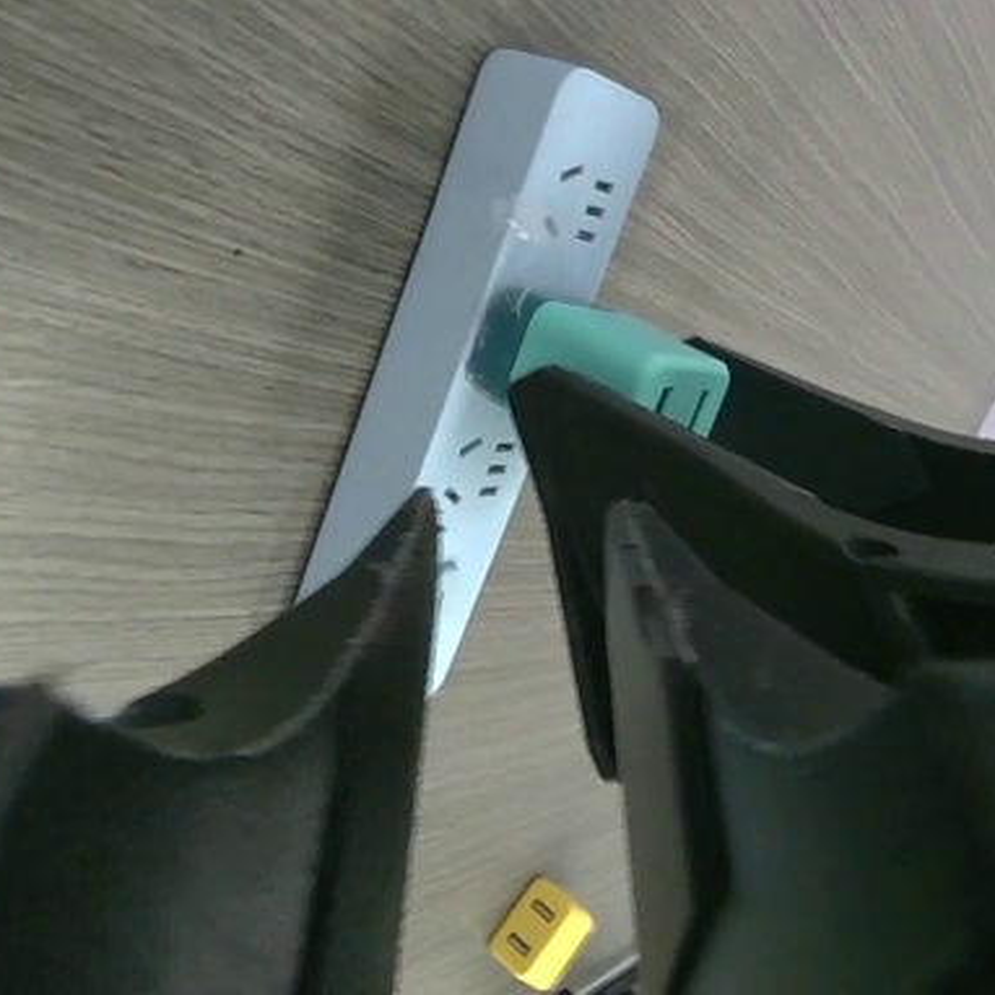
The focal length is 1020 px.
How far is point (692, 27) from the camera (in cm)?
29.8
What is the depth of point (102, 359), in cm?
19.5
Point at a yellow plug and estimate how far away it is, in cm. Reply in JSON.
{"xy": [544, 931], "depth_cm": 46.8}
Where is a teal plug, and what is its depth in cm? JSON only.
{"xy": [609, 346], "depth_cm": 21.5}
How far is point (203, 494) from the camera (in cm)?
22.8
